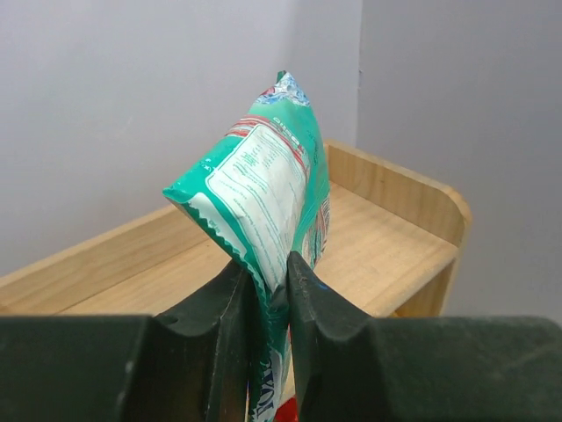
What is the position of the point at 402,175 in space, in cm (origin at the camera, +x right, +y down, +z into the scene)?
(13.4, -4.0, 35.8)

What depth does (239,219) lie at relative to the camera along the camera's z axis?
0.10 meters

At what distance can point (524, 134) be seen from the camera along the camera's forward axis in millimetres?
439

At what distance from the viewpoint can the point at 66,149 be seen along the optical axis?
0.32 metres

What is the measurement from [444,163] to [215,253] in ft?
1.30

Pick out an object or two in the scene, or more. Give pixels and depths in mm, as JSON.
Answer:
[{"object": "teal candy bag", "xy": [263, 189], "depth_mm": 116}, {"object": "wooden shelf", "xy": [396, 246], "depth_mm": 342}]

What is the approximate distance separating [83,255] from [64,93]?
145 mm

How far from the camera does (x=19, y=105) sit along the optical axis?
0.29m

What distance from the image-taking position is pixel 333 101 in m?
0.55

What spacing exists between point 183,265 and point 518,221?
1.557ft

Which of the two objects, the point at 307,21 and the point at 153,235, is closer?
the point at 153,235

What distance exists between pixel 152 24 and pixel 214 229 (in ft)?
1.02

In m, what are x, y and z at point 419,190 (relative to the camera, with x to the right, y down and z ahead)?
(0.147, -0.024, 0.347)

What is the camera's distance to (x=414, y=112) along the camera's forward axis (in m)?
0.53

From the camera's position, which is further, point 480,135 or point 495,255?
point 495,255

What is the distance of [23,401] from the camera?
0.095 ft

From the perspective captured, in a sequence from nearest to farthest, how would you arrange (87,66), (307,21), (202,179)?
(202,179), (87,66), (307,21)

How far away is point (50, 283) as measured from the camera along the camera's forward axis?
11.37 inches
